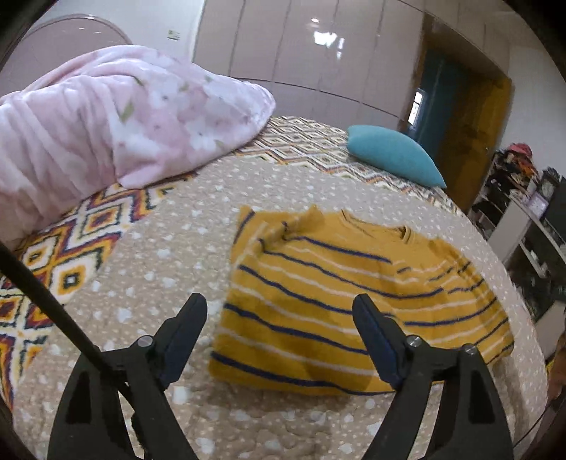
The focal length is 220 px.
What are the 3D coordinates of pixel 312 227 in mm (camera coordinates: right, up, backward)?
(44, 13, -293)

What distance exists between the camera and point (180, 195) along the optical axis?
1.128 feet

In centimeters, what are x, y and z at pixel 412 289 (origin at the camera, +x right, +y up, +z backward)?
(14.9, -6.0, -20.7)

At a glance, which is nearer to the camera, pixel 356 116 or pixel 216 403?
pixel 216 403

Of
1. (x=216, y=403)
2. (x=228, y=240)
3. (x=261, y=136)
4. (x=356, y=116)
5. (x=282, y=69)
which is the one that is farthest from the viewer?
(x=356, y=116)

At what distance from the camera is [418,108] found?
2.243 m

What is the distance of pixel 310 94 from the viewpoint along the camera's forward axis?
1677 millimetres

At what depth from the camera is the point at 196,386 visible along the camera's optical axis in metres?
0.137

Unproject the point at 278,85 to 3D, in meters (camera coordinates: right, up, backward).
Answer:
(-0.014, 1.400, -1.656)

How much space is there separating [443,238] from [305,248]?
381 millimetres

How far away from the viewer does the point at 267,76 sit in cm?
160.7

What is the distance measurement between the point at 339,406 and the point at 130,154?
0.455 m

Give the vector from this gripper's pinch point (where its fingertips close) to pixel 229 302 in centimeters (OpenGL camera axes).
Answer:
(-4.0, -1.7, -3.3)

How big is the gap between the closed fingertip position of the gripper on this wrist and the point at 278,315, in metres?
0.055

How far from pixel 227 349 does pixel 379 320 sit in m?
0.108

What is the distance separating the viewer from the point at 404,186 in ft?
2.065

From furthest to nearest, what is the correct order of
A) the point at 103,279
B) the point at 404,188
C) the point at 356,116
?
1. the point at 356,116
2. the point at 404,188
3. the point at 103,279

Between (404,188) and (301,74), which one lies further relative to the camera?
(301,74)

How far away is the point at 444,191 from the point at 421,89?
1500mm

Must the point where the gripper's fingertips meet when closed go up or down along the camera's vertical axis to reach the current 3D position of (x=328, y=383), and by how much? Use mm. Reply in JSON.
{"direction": "down", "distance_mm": 81}

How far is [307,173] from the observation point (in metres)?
0.515

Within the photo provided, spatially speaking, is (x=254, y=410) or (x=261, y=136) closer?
(x=254, y=410)

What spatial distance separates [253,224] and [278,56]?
2014 mm

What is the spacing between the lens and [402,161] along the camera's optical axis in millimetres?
659

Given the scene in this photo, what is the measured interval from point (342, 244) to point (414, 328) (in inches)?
5.25

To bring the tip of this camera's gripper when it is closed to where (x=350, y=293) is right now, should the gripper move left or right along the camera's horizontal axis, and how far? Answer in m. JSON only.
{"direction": "right", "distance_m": 0.074}

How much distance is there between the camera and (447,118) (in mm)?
2142
